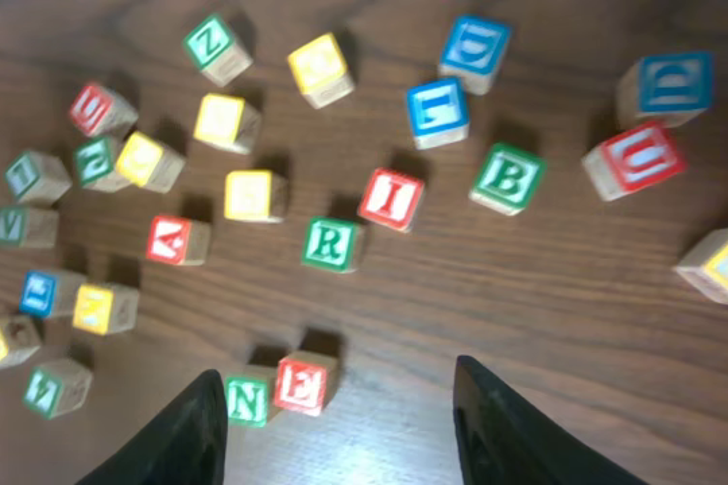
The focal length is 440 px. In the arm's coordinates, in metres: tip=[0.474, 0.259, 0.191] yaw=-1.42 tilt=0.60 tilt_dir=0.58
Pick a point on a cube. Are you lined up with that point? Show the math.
Cube: pixel (723, 264)
Spot straight below the gripper: (412, 328)
Offset right in the image ≈ 0.154 m
Offset up in the image ≈ 0.037 m
Image right, in the arm's axes = (cos(yaw), sin(yaw)) = (cos(-1.42), sin(-1.42)) = (0.150, -0.989)
Image up, in the arm's axes = (-sin(yaw), cos(yaw)) = (0.989, 0.150)
Move = offset right × image right + offset up × image up = 0.154 × (0.150, -0.989) + 0.037 × (0.989, 0.150) = (0.060, -0.147) m
New position = tip + move = (0.474, 0.259) + (0.060, -0.147) = (0.534, 0.112) m
Length of the move = √(0.060² + (-0.147)²) = 0.159 m
Lined up (within 0.02 m)? 0.159 ≥ 0.02, so no
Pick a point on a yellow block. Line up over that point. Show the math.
Yellow block: pixel (140, 155)
Spot straight below the gripper: (412, 328)
Offset right in the image ≈ -0.184 m
Offset up in the image ≈ 0.118 m
Image right, in the arm's axes = (cos(yaw), sin(yaw)) = (cos(-1.42), sin(-1.42)) = (0.150, -0.989)
Image up, in the arm's axes = (-sin(yaw), cos(yaw)) = (0.989, 0.150)
Move = offset right × image right + offset up × image up = -0.184 × (0.150, -0.989) + 0.118 × (0.989, 0.150) = (0.089, 0.200) m
New position = tip + move = (0.474, 0.259) + (0.089, 0.200) = (0.563, 0.459) m
Length of the move = √(0.089² + 0.200²) = 0.219 m
Lined up before moving (within 0.02 m)? 0.219 ≥ 0.02, so no
